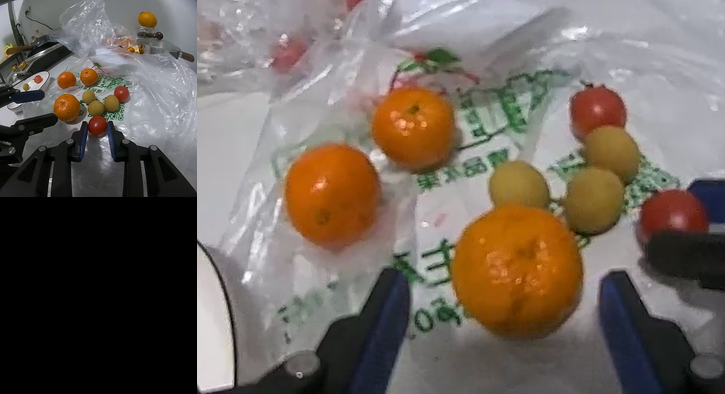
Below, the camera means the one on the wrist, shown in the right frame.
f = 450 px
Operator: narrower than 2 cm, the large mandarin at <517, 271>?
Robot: Nope
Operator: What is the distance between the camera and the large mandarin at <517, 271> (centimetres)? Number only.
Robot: 13.5
